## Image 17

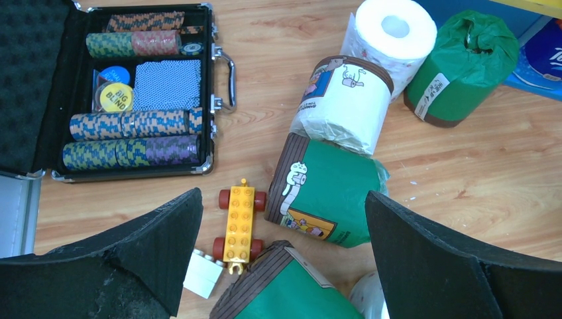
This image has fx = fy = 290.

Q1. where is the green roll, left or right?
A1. right

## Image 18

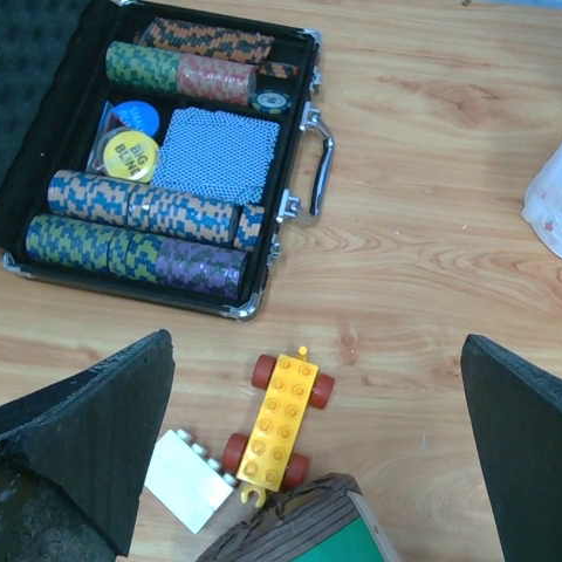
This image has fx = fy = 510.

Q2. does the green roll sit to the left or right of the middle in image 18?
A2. left

